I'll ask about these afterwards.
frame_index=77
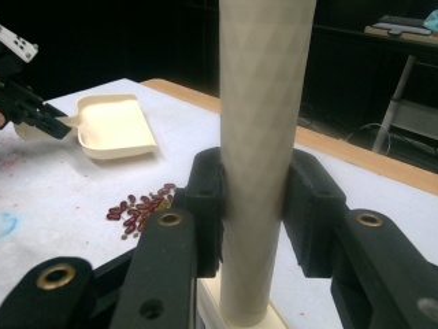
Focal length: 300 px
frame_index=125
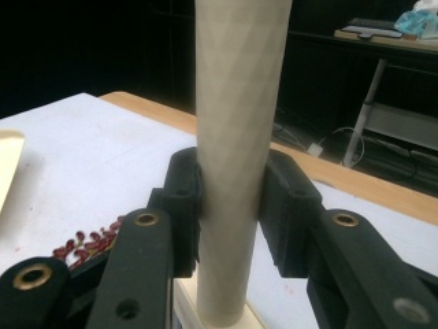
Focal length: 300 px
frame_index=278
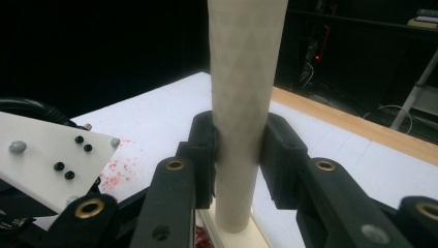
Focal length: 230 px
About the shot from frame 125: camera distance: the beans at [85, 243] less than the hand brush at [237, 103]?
No.
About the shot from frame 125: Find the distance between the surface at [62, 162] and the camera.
17.0 inches.
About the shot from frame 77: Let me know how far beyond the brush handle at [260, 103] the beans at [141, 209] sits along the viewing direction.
10.9 inches.
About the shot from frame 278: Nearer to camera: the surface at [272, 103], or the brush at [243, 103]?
The brush at [243, 103].
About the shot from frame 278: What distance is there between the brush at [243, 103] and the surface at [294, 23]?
58.0 inches.
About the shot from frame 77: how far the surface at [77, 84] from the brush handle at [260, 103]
54.4 inches.
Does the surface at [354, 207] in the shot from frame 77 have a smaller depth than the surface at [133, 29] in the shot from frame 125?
Yes.
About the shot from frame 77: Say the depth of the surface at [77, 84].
50.1 inches.
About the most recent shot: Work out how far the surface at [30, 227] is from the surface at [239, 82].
6.3 inches.
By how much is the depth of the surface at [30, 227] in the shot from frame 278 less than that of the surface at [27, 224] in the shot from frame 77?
7.5 inches.
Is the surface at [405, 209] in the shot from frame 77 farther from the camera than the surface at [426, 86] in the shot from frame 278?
No.
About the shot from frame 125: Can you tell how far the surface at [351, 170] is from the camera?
19.2 inches.
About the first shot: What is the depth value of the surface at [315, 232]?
3.0 inches.
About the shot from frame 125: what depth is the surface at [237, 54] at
2.7 inches.
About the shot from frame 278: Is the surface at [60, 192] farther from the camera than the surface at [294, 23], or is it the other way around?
The surface at [294, 23].
